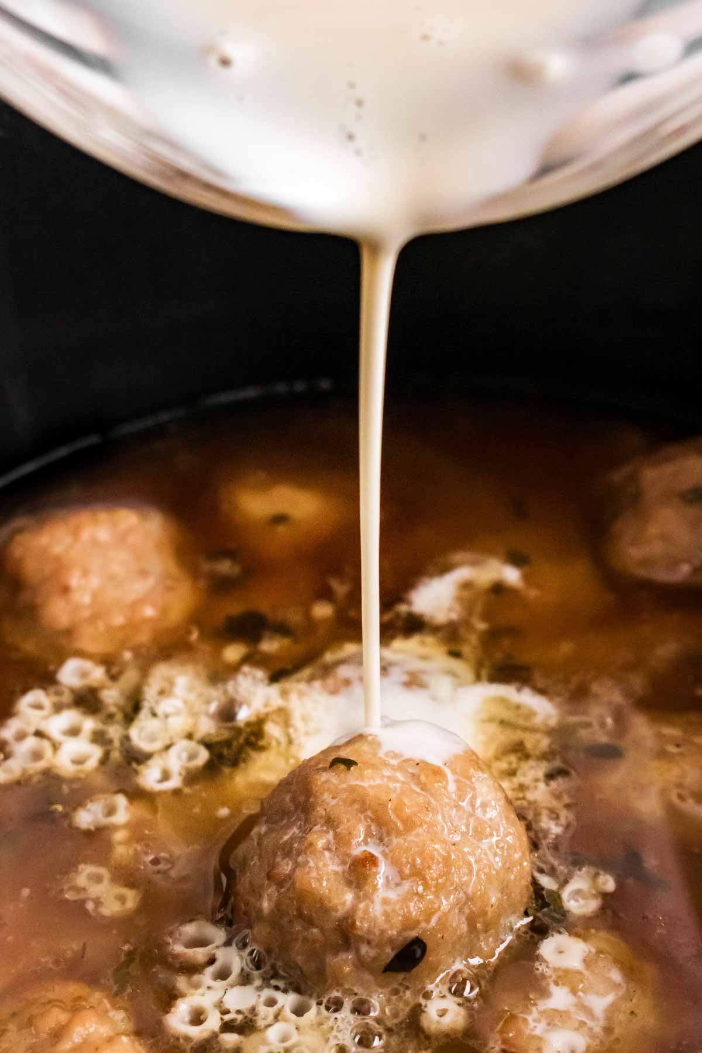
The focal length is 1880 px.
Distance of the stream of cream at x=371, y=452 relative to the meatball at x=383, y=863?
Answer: 59 mm
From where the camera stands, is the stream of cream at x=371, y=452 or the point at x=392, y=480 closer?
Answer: the stream of cream at x=371, y=452
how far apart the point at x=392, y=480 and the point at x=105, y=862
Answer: 100 mm
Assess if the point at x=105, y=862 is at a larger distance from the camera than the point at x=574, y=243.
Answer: no
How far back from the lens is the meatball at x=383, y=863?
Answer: 246 mm
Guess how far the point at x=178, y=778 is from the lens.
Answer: 282 mm
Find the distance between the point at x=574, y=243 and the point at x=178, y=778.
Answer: 127 mm
